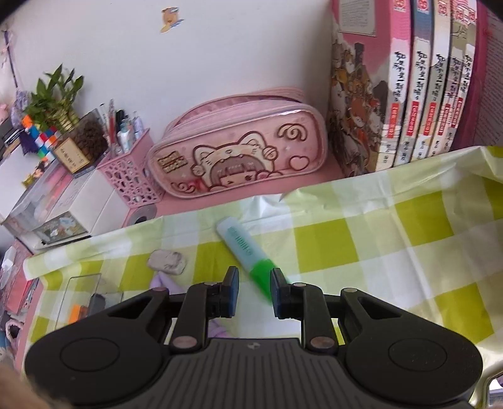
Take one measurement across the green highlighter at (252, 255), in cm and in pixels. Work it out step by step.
Physical span: about 2.4 cm
Edges: (241, 265), (261, 249)
Span in pixels = sqrt((261 - 241)^2 + (265 - 249)^2) = 26 px
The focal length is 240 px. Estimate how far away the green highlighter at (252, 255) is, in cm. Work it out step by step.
Distance from the camera = focal length * physical span / span in pixels = 240 * 2.4 / 26 = 22.2 cm
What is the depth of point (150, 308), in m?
0.07
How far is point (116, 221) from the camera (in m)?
0.32
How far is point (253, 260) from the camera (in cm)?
21.0
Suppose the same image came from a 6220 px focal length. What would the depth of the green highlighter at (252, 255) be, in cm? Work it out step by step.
Distance from the camera = focal length * physical span / span in pixels = 6220 * 2.4 / 26 = 574.2 cm
